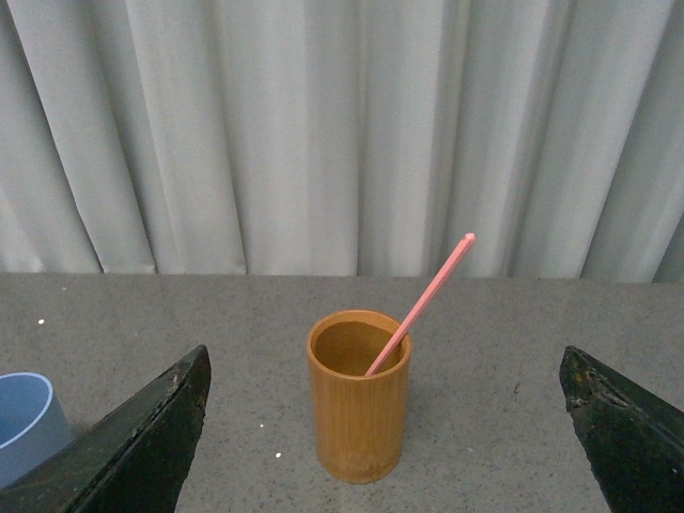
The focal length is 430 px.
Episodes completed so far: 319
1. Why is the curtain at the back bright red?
The curtain at the back isn't red; it's light grey.
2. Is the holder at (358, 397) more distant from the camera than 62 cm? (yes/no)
no
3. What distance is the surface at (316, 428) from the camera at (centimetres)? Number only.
35.8
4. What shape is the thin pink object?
long and straight, like a rod
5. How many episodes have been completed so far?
319 episodes
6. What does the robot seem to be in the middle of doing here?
putting sticks into a cup
